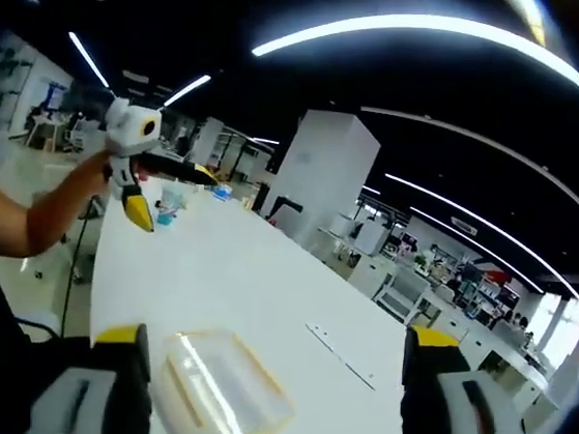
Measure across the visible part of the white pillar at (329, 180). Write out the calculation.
True size ≈ 147.4 cm
Endpoints: (284, 159), (359, 195)
Size in the image = √((359 - 284)² + (195 - 159)²) = 83 px
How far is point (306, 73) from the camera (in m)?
2.537
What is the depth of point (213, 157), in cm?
627.6
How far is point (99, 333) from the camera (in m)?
0.272
